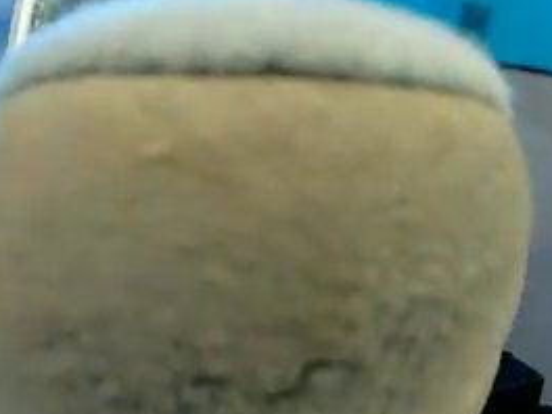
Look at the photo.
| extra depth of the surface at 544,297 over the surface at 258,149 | 12.2cm |
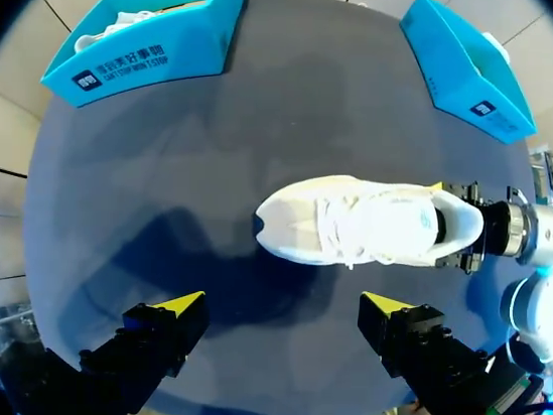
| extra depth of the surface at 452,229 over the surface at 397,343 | 16.2cm |
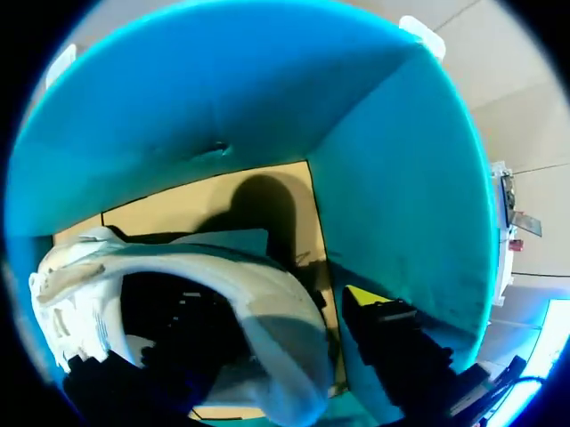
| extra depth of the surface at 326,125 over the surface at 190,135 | 2.7cm |
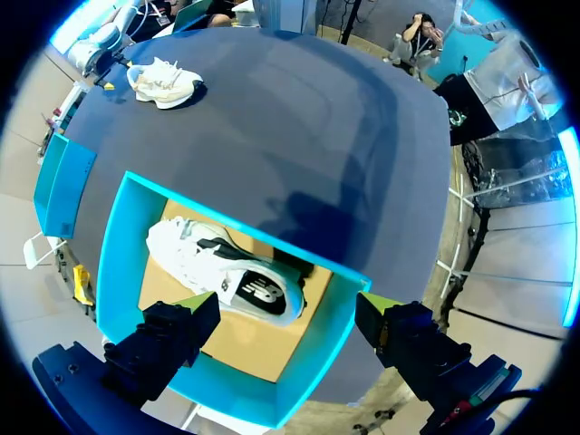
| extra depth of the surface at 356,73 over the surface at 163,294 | 7.3cm |
